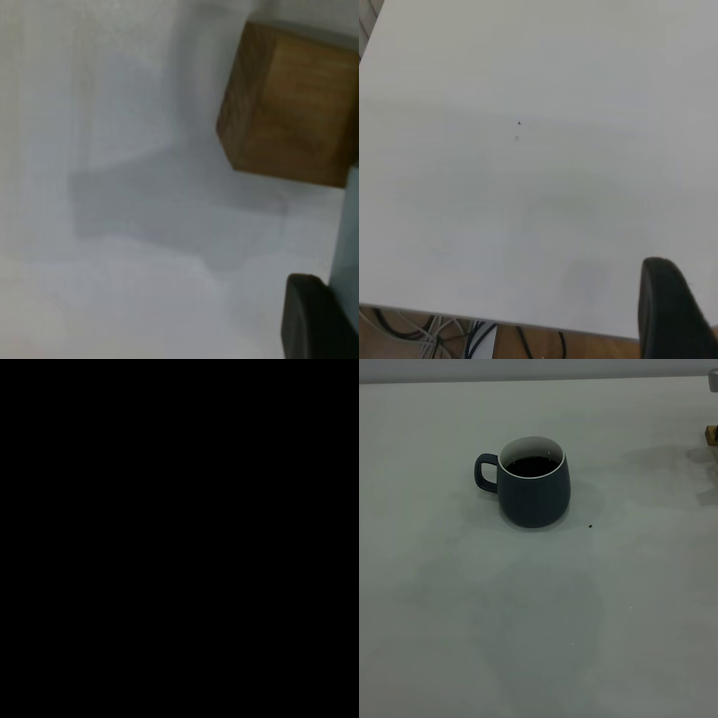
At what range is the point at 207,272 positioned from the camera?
163 mm

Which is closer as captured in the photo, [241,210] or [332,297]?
[332,297]

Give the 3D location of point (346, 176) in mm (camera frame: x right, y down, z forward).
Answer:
(42, -1, 117)

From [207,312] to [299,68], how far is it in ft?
0.331

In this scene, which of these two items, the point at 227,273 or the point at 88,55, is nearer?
the point at 88,55

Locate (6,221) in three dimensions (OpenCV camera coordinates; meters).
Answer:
(-0.056, 0.014, 0.146)

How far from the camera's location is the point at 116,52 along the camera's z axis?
0.126 m

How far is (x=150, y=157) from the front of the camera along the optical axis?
5.55 inches

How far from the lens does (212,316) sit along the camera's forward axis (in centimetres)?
17.2

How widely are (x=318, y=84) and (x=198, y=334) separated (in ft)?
0.356

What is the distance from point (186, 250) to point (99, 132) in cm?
5.2

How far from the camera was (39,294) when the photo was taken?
0.160 meters

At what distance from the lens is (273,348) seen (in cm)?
18.2

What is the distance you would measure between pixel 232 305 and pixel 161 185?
5.7cm

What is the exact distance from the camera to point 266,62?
0.348 feet

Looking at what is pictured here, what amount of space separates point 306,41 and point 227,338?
118 mm

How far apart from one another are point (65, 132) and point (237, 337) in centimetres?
10.4

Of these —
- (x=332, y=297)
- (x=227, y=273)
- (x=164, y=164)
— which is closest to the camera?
(x=332, y=297)

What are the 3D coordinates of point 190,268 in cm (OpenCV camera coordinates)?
(0.4, 3.2, 16.2)

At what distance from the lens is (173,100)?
13.4 centimetres

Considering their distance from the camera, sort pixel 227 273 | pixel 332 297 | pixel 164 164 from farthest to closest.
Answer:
1. pixel 227 273
2. pixel 164 164
3. pixel 332 297

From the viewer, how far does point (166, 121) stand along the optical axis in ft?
0.447

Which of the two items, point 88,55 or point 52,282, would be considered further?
point 52,282
